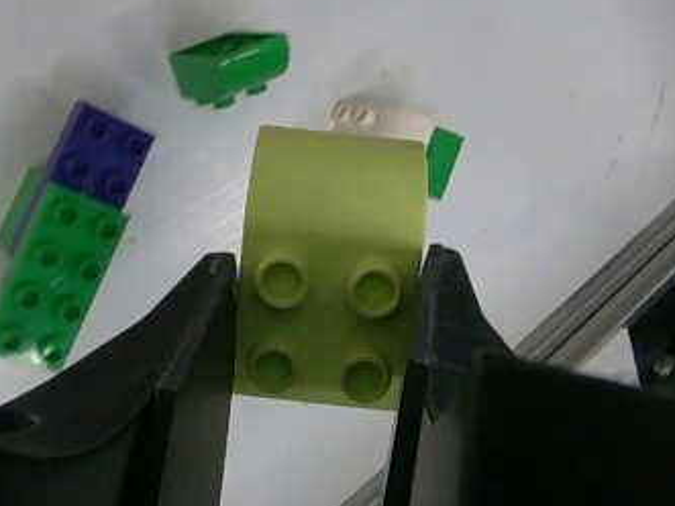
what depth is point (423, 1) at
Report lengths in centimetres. Maybe 39.5 centimetres.
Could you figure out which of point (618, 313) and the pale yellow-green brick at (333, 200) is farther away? That would be point (618, 313).
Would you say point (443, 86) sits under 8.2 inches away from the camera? no
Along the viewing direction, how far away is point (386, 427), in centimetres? About 44.8 centimetres from the camera.
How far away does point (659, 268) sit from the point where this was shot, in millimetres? About 554 millimetres.
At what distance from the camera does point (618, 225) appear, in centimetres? The depth is 52.9 centimetres.
